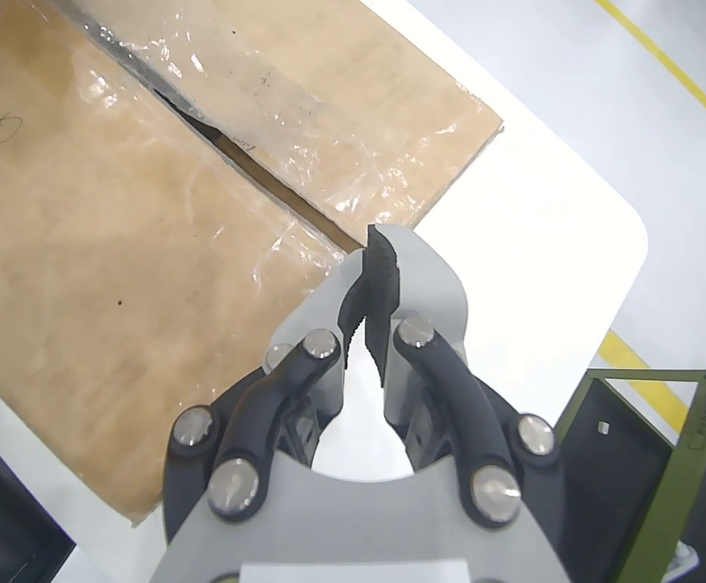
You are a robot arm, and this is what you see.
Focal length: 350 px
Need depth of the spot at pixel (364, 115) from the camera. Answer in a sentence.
The z-distance from the camera to the spot at pixel (364, 115) is 6.5 inches.
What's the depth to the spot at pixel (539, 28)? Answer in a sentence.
The spot at pixel (539, 28) appears at a camera distance of 50.1 inches.
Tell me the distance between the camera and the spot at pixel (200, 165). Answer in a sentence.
The estimated depth of the spot at pixel (200, 165) from the camera is 5.8 inches.
